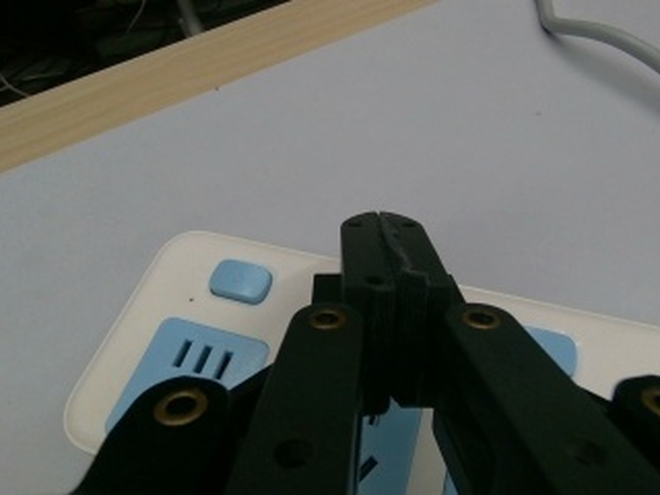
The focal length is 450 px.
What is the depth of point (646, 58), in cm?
19.9
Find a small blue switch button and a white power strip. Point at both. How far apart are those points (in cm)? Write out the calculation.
Small blue switch button: pixel (242, 279), depth: about 13.3 cm
White power strip: pixel (628, 349), depth: about 11.3 cm
Offset in the image plane: about 10.4 cm
Depth offset = 13.3 - 11.3 = 2.0 cm
Distance = sqrt(offset in the image plane^2 + depth offset^2) = sqrt(10.4^2 + 2.0^2) = 10.6 cm
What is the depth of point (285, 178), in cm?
19.9
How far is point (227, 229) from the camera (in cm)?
18.5
